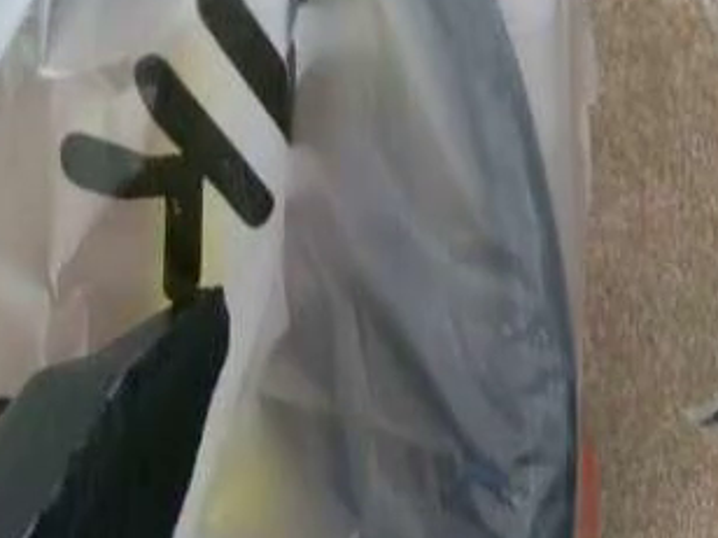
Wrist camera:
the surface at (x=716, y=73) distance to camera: 34.0 cm
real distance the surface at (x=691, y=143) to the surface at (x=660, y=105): 2.0 cm
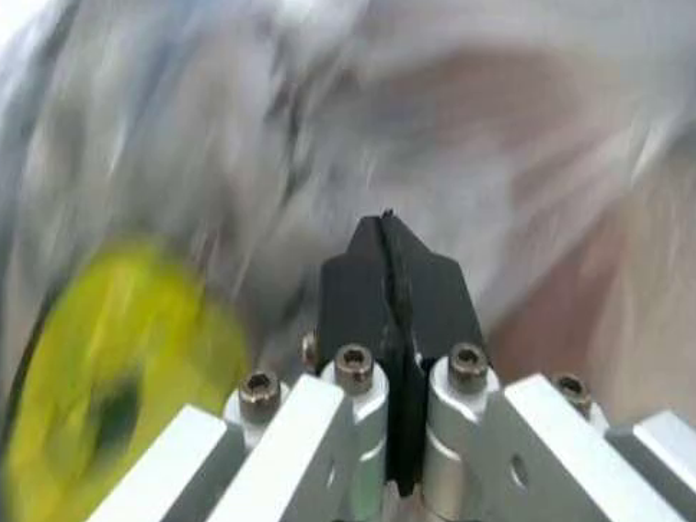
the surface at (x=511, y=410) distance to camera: 7.6 cm
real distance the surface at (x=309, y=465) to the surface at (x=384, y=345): 3.3 cm
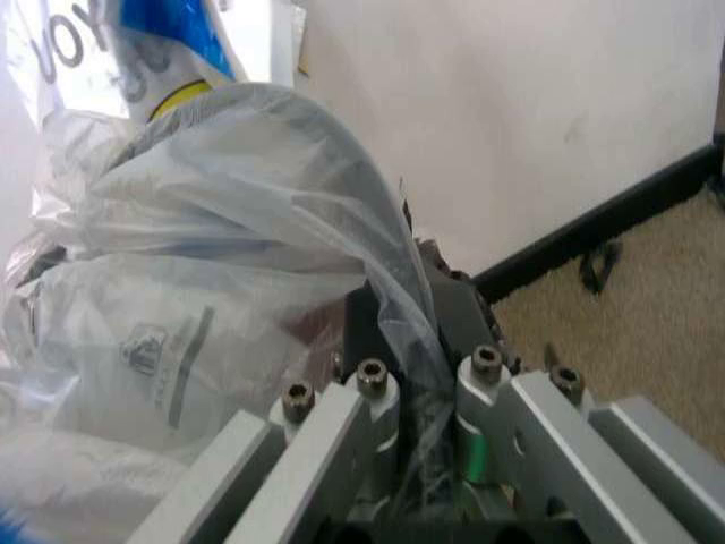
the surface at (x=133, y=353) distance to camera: 12.8 cm
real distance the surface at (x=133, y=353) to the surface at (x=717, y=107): 65.9 cm
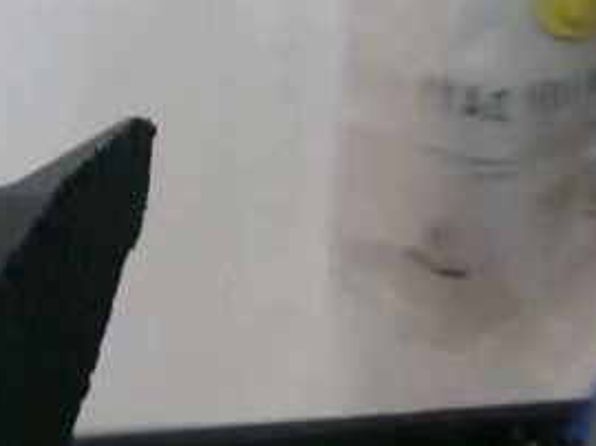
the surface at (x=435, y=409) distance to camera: 62.3 cm
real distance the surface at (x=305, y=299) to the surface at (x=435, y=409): 15.7 cm
